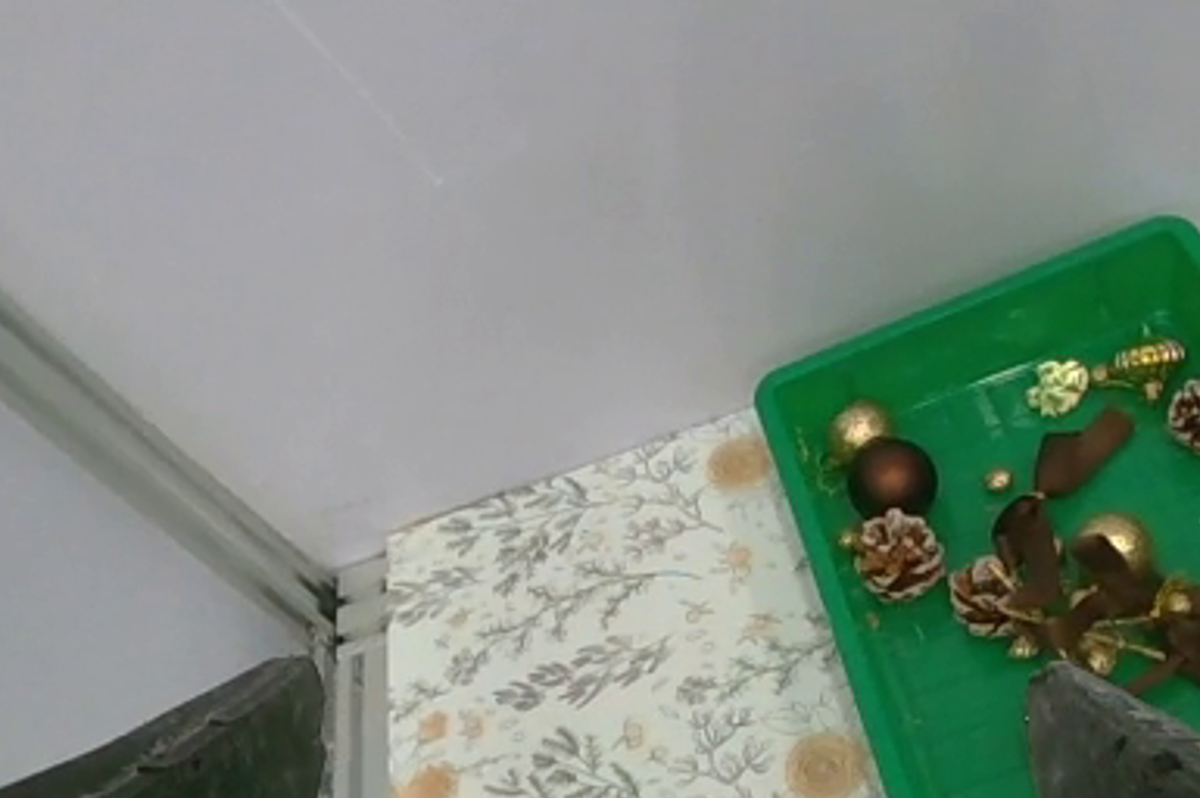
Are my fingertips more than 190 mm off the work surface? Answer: yes
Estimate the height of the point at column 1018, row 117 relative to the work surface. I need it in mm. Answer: 141
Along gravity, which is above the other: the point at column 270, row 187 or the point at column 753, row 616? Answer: point at column 270, row 187
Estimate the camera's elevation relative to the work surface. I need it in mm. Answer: 558
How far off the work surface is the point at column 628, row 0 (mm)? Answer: 280
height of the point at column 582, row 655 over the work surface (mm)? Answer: 0
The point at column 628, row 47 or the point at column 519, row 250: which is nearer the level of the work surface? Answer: point at column 519, row 250
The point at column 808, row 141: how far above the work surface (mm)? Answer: 175
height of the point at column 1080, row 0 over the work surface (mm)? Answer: 193
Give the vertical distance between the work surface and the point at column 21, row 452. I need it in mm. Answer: 218
